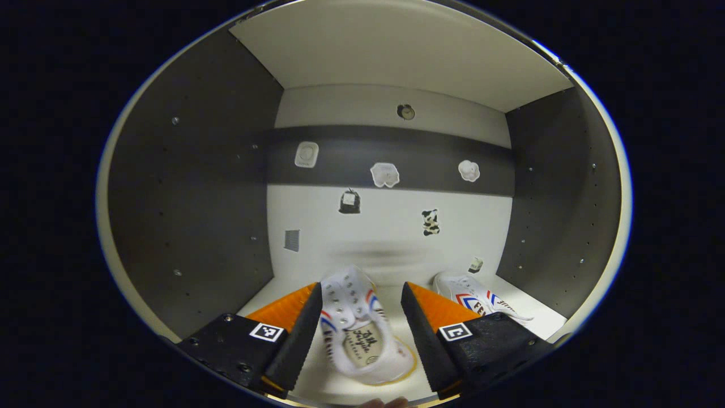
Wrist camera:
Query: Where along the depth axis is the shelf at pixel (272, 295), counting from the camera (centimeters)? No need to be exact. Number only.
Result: 24
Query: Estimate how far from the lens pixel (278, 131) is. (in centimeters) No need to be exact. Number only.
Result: 26
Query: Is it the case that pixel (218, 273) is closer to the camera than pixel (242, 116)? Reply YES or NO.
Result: YES
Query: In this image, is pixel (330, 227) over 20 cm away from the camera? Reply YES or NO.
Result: YES
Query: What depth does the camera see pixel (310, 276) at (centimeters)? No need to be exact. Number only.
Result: 31
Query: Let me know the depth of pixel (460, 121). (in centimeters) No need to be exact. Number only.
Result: 26
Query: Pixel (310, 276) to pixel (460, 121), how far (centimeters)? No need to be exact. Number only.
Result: 43
